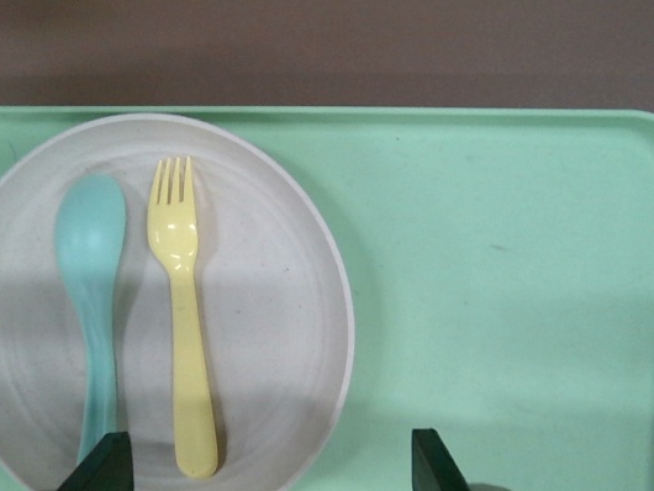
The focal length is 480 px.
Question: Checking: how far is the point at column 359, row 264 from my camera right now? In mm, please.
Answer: 235 mm

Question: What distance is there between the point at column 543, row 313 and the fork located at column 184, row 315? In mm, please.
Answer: 172 mm

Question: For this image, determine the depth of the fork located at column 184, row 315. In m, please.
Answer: 0.230 m

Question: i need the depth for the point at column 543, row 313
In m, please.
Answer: 0.229 m

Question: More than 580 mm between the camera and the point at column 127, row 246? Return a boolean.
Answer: false

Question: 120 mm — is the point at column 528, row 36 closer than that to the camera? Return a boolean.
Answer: false

